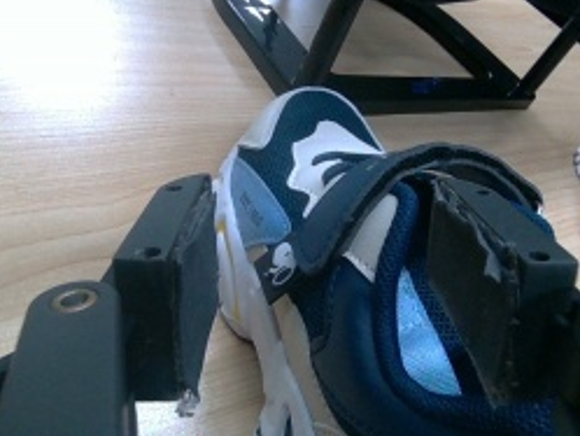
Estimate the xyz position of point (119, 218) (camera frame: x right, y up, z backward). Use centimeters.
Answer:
(-7.1, 0.0, -21.2)

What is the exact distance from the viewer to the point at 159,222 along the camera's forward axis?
8.8 centimetres

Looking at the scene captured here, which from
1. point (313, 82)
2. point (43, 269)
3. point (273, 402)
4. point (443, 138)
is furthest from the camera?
point (443, 138)

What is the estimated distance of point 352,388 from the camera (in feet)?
0.391

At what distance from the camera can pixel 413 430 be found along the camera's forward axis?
10.9 cm

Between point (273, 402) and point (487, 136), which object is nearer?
point (273, 402)

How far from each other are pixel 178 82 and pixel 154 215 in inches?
8.53

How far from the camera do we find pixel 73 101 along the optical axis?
0.816 feet

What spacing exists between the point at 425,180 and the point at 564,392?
0.073 meters

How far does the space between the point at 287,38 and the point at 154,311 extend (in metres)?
0.304

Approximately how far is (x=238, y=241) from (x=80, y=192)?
76mm

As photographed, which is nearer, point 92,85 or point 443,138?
point 92,85

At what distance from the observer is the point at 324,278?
13.7 cm

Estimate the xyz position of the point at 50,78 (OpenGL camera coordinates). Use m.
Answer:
(-0.120, 0.070, -0.253)

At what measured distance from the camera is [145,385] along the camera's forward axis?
8.3cm

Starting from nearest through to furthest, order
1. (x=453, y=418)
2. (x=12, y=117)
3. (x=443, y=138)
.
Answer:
(x=453, y=418), (x=12, y=117), (x=443, y=138)

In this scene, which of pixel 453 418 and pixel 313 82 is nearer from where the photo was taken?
pixel 453 418

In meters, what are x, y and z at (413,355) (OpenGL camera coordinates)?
(0.027, -0.030, -0.111)

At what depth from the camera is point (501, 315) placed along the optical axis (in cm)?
8.1

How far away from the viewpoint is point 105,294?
0.244 feet

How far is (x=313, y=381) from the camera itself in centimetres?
13.7

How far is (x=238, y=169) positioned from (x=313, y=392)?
10.1 cm

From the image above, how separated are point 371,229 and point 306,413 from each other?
0.179 feet
